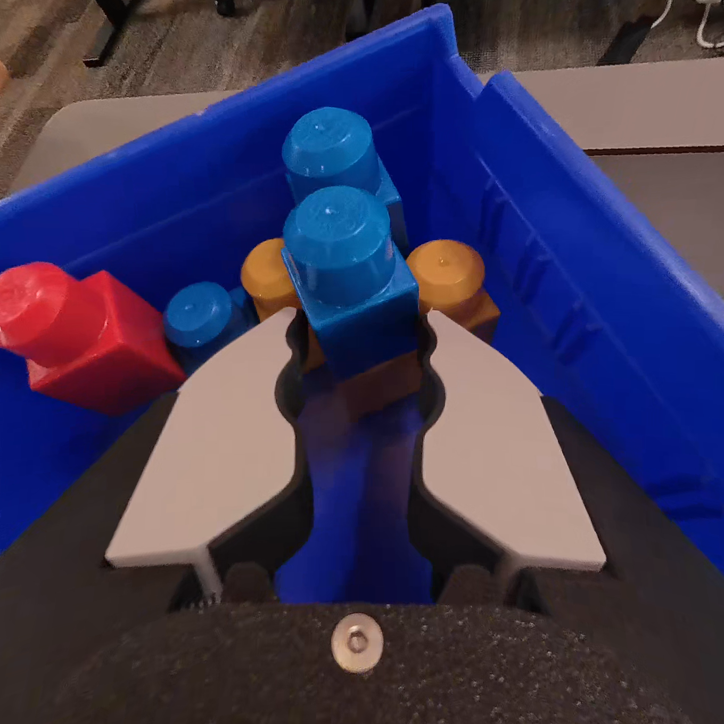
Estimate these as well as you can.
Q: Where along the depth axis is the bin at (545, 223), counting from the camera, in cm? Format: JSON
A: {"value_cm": 11.3}
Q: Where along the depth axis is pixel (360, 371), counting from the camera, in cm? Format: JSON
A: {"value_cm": 14.2}
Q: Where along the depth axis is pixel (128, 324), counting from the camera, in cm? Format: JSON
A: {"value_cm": 13.9}
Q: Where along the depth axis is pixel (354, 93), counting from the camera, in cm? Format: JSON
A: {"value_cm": 13.3}
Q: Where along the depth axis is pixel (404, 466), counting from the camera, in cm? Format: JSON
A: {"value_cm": 17.4}
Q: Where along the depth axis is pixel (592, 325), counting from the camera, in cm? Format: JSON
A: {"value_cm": 11.0}
